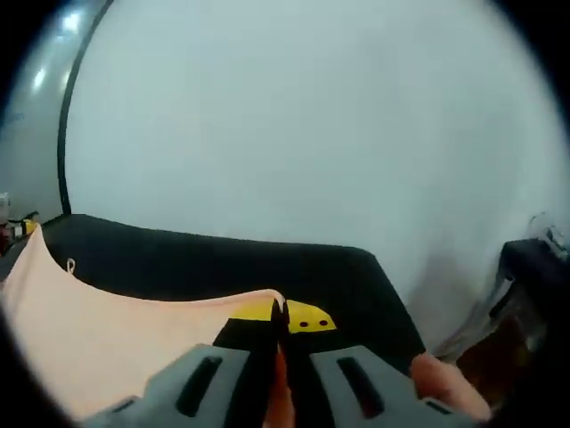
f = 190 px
farther from camera (the black table at pixel column 223, row 259 vs the spot at pixel column 187, row 270) = black table at pixel column 223, row 259
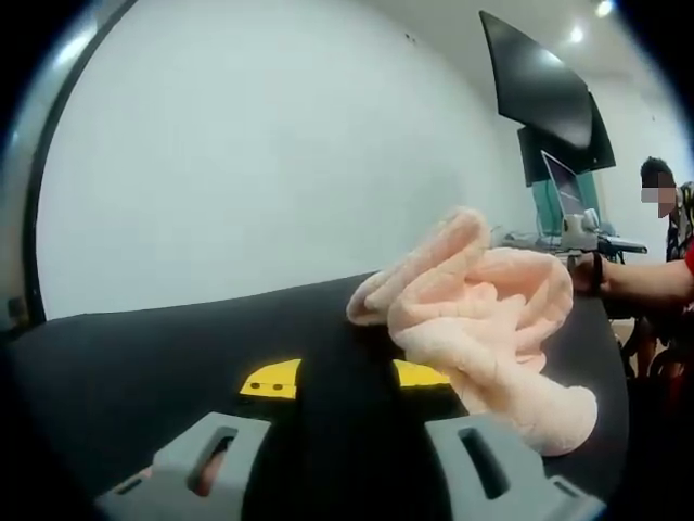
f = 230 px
farther from camera (the spot at pixel column 288, row 220 vs the spot at pixel column 523, row 195) = spot at pixel column 523, row 195
